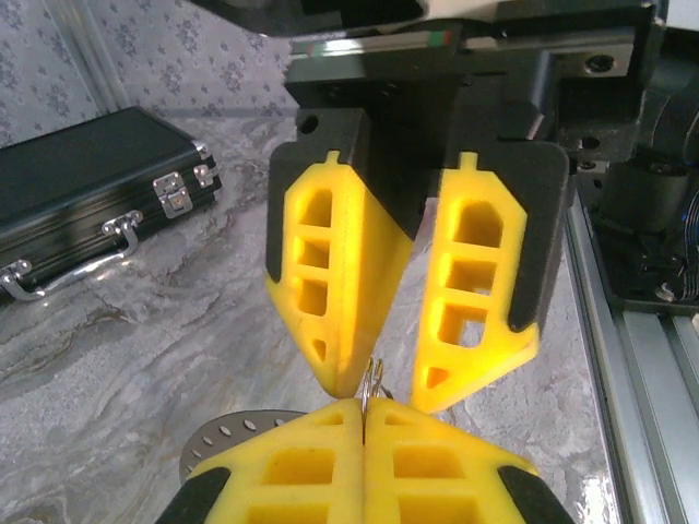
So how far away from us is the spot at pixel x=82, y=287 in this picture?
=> Close to 369 mm.
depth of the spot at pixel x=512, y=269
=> Roughly 91 mm.
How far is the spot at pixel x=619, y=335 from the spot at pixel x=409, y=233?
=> Estimated: 211 mm.
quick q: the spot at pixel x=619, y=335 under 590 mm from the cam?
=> Yep.
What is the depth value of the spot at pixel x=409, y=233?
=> Around 153 mm.
